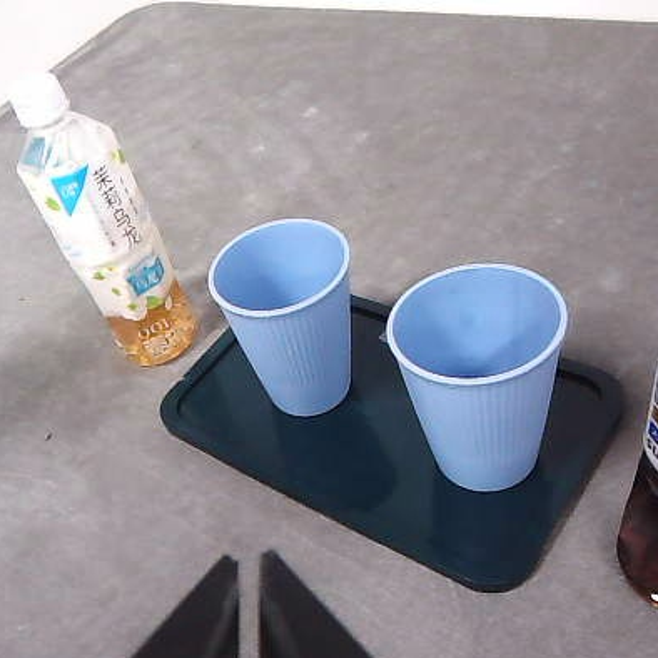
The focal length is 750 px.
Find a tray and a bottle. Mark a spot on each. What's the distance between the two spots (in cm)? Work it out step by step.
Tray: at (356, 463), depth ≈ 45.7 cm
Bottle: at (74, 171), depth ≈ 45.5 cm
Gap across the image ≈ 24.6 cm
Depth gap = 45.7 − 45.5 = 0.2 cm
Total distance = √(gap across the image² + depth gap²) = √(24.6² + 0.2²) = 24.6 cm
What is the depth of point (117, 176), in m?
0.475
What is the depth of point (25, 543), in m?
0.489
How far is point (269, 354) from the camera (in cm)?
43.4
